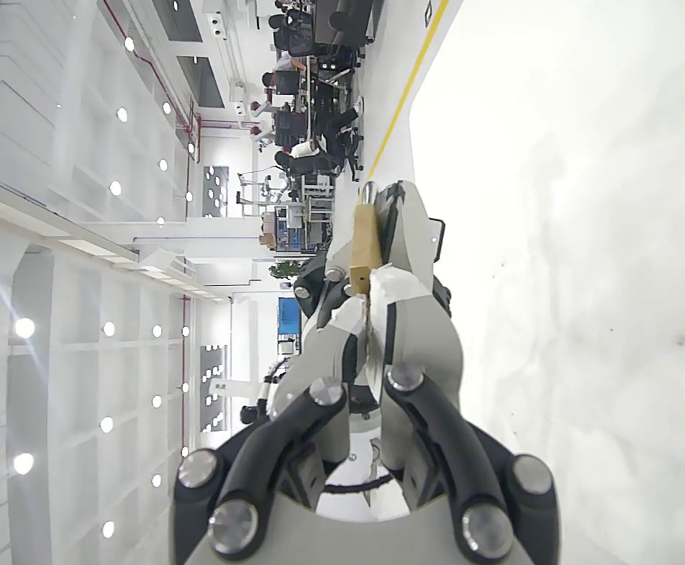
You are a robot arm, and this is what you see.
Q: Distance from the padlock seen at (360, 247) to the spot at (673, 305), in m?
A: Approximately 0.207 metres.
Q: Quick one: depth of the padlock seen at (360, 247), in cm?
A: It's 13.1 centimetres away.
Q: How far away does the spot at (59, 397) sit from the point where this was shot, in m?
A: I'd say 3.484 metres.
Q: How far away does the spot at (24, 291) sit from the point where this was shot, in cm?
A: 329.3 centimetres from the camera.
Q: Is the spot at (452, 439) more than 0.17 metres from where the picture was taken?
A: No.
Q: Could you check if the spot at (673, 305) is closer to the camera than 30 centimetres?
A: Yes.
